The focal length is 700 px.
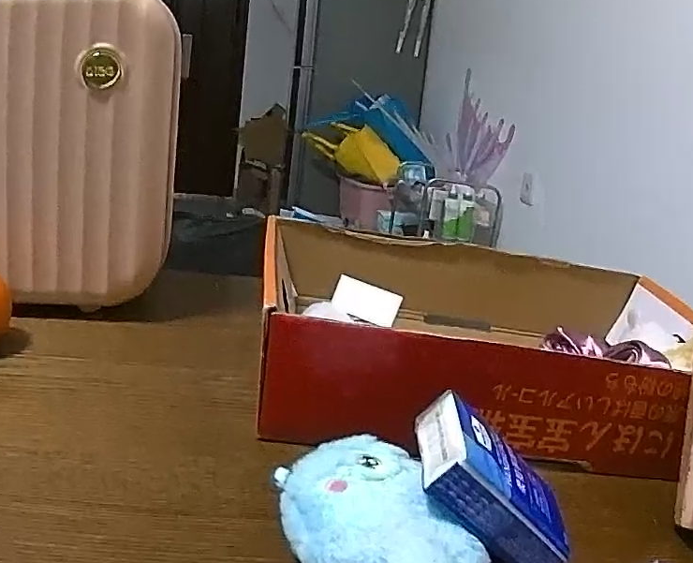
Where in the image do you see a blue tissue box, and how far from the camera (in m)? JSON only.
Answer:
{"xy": [487, 486], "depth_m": 0.256}

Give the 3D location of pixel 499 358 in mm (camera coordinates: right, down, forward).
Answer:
(78, 36, 347)

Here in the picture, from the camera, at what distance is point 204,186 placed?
15.793 feet

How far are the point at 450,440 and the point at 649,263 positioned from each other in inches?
49.53

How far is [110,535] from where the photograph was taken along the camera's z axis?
0.26 m

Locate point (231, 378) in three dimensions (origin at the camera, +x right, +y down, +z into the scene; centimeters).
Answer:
(-7.0, 5.9, 42.1)

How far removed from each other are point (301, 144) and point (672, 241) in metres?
2.00

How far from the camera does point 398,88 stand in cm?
306.7

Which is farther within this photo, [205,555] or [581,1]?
[581,1]

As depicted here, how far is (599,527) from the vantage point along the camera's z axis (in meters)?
0.33

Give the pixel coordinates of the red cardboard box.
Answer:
[446, 382]

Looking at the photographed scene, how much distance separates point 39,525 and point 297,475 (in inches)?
4.33

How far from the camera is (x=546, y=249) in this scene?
1.83m

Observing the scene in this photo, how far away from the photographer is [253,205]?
446.5 centimetres

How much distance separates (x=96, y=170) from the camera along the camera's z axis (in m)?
0.44

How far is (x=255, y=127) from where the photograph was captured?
4.42 meters

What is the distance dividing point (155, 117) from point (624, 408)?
0.34m

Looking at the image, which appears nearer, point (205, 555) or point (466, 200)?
point (205, 555)
